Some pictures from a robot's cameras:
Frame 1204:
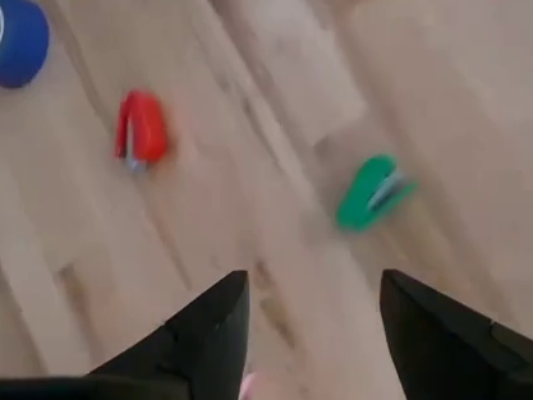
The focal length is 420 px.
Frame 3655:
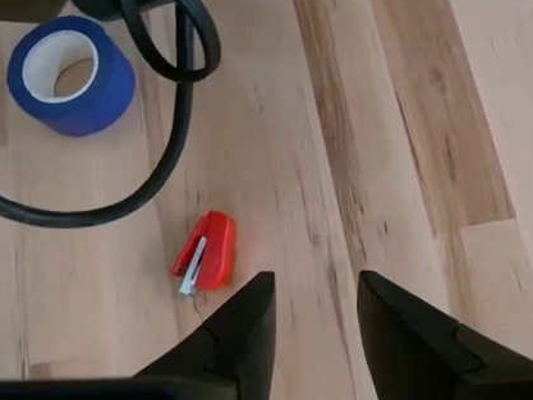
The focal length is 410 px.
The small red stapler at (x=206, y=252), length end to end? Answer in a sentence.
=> Along its longest axis, the small red stapler at (x=206, y=252) measures 39 millimetres.
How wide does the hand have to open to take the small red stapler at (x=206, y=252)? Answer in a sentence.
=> Width-wise, the small red stapler at (x=206, y=252) comes in at 27 millimetres.
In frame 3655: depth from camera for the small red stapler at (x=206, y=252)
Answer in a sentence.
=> The camera sees the small red stapler at (x=206, y=252) at a depth of 206 millimetres.
